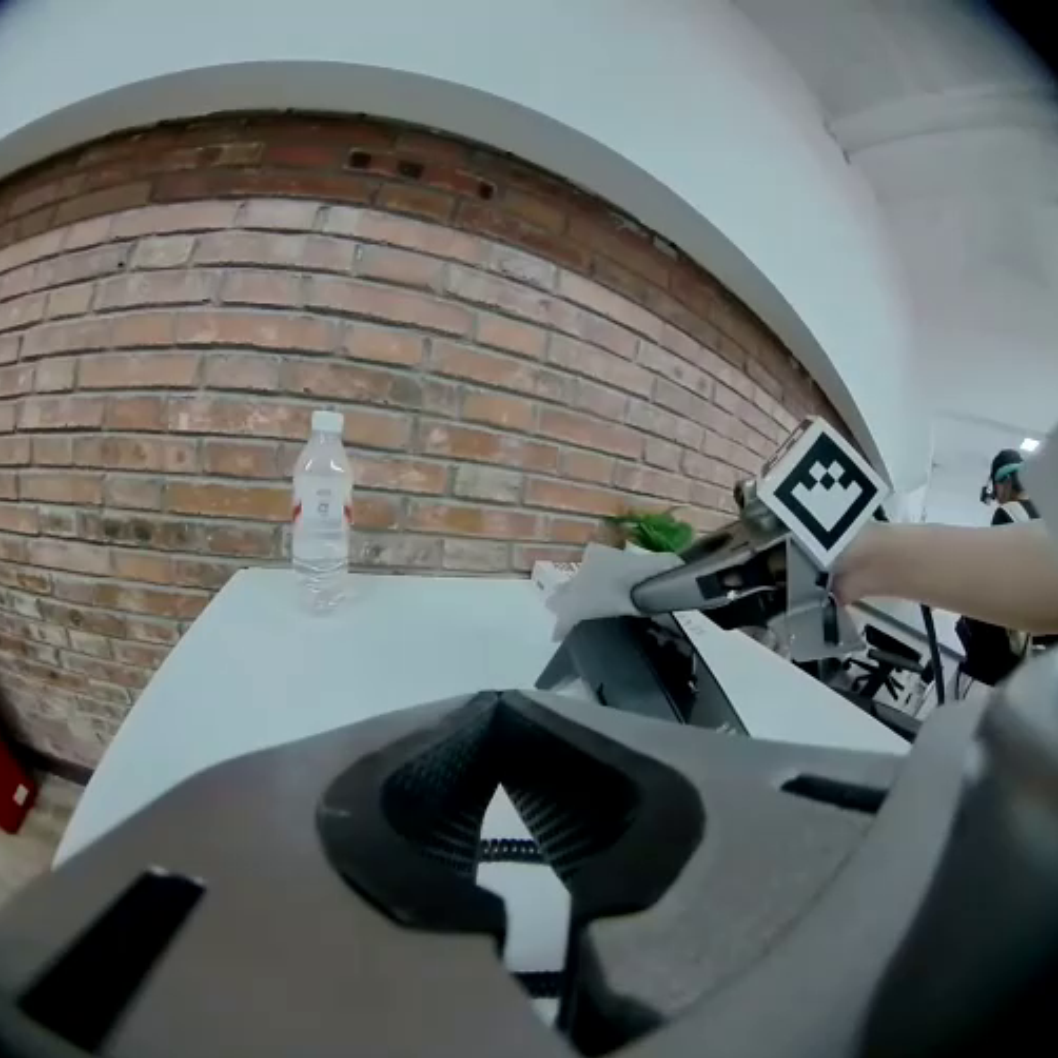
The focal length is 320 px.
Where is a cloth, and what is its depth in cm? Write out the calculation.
Pixel: (595, 593)
Edge pixels: (559, 640), (635, 552)
Apparent size = √((635 − 559)² + (640 − 552)²) = 116 px
Real size ≈ 10.7 cm
Distance = focal length × real size / apparent size = 320 × 10.7 / 116 = 29.5 cm
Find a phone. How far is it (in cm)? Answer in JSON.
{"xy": [650, 656], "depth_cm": 23.0}
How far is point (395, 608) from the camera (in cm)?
40.0
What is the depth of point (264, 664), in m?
0.25
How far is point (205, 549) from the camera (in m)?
0.38
